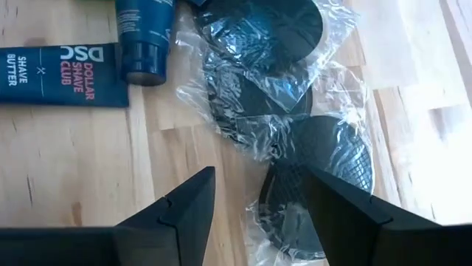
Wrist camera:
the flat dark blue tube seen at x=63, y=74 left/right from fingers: left: 11.6 centimeters
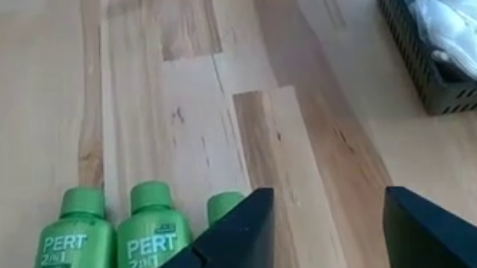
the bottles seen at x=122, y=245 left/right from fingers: left: 9.9 centimeters
